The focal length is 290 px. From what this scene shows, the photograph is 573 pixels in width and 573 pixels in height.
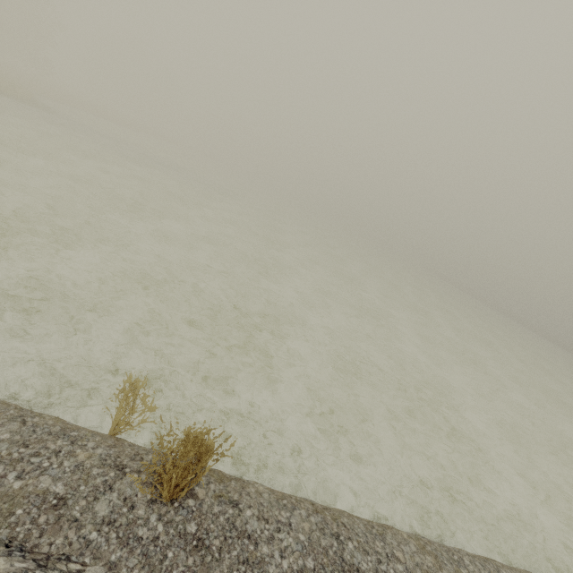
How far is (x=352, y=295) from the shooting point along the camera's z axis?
1567cm

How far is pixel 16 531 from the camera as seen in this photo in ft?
5.72

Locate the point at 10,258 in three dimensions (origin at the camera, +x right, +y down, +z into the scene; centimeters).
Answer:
(-552, -56, 573)

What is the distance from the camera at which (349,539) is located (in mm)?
2650

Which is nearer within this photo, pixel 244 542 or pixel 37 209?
pixel 244 542

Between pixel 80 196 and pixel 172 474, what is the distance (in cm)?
1130

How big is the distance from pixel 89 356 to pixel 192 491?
10.5ft

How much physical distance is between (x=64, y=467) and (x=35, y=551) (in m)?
0.52

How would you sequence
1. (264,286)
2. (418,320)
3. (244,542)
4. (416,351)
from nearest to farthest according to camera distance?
(244,542) → (264,286) → (416,351) → (418,320)

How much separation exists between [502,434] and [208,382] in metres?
9.27

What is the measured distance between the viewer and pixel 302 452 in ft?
15.6

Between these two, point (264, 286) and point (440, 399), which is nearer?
point (440, 399)

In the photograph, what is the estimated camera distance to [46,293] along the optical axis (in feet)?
17.4

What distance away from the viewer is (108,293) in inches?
243

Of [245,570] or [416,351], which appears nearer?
[245,570]

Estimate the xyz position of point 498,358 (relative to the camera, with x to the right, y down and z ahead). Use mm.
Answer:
(13407, 4564, 18141)

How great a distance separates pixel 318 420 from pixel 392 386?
3682 millimetres

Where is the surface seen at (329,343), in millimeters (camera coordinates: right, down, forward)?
(1363, 1784, 8992)

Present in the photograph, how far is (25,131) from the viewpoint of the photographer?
13836mm

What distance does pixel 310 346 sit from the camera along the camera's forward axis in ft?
26.8

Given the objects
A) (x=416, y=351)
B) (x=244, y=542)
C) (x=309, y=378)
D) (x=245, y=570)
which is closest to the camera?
(x=245, y=570)

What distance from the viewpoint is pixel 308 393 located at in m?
6.22
